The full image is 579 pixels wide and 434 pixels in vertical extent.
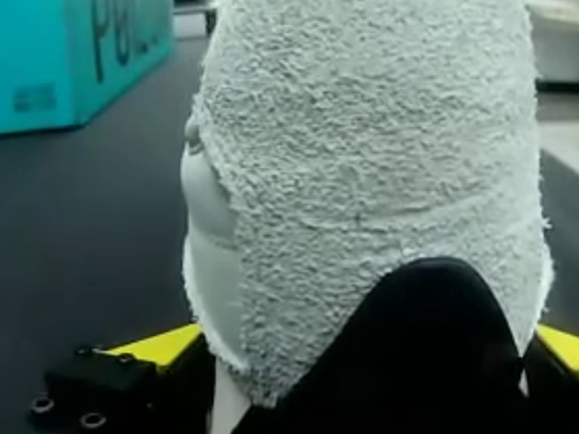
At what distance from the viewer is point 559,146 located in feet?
7.335

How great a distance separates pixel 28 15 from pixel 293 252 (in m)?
0.366

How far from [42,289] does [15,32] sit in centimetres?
26.2

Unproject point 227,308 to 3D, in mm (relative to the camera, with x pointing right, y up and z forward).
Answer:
(-11, -16, 75)

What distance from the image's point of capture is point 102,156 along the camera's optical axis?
297mm

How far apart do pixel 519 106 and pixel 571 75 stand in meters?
4.123

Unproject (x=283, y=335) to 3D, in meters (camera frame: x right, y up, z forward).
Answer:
(-0.001, -0.019, 0.071)

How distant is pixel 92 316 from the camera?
15.7cm

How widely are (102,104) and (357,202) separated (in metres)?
0.402

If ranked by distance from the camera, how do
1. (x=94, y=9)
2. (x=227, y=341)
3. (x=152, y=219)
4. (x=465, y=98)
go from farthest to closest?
1. (x=94, y=9)
2. (x=152, y=219)
3. (x=227, y=341)
4. (x=465, y=98)

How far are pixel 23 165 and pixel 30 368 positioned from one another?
0.693 ft

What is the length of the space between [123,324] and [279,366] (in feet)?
0.335

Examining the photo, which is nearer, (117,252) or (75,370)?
(75,370)

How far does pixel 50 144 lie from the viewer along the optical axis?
325 mm

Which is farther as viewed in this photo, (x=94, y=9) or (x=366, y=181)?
(x=94, y=9)

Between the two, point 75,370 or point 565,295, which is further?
point 565,295

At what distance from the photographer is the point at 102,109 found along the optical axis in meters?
0.402

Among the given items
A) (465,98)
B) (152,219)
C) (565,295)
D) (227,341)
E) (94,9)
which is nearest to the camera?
(465,98)

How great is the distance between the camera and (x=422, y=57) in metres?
0.056

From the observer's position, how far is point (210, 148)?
6.6cm

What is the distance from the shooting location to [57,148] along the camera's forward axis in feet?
1.037

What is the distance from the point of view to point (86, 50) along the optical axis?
1.152 feet

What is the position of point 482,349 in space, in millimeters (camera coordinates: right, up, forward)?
(30, -22, 64)
